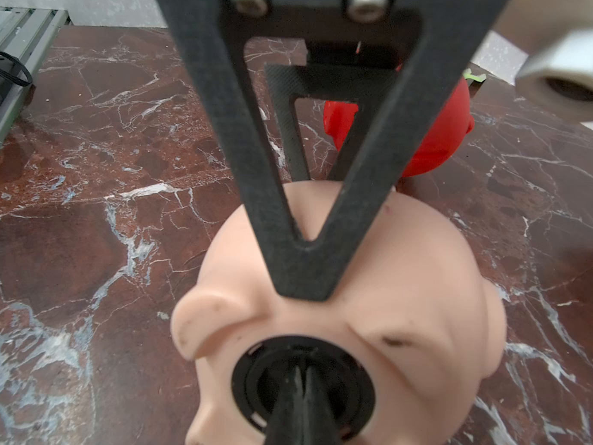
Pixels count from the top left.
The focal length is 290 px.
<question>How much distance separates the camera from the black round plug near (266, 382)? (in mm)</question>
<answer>roughly 92 millimetres</answer>
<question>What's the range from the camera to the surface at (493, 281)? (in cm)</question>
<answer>roughly 21.4 centimetres</answer>
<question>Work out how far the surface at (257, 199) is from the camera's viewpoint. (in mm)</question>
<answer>roughly 69 millimetres</answer>
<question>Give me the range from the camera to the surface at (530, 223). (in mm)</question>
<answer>roughly 262 millimetres</answer>
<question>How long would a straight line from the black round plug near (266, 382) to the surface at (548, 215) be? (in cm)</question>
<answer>roughly 31.2 centimetres</answer>
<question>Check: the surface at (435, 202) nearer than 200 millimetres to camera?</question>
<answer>nope</answer>
